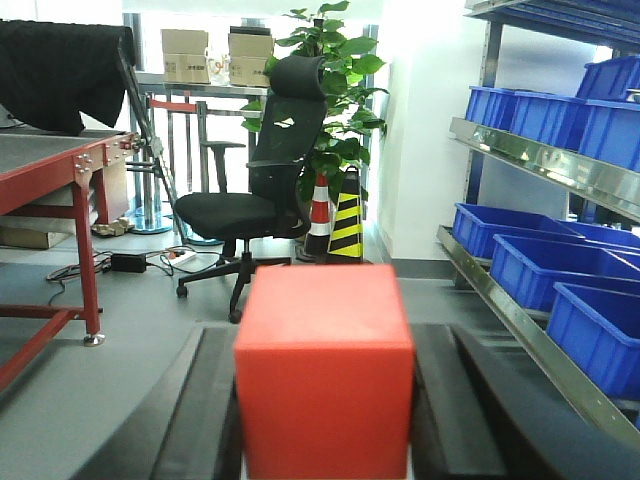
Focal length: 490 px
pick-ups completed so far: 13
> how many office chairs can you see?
there is one office chair.
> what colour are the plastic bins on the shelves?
blue
> By how much does the camera's distance to the spot at <414, 116> exceed its distance to the point at <325, 365>?
238 cm.
> How far away from the viewer does the spot at <497, 265> sit?
186 cm.
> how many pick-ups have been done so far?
13 pick-ups
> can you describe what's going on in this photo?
a gripper is holding a block up close to the camera in a bright indoor workspace. behind it there's an office chair, a leafy plant and a table with a dark cloth draped at one end. shelves of plastic bins run along the right side.
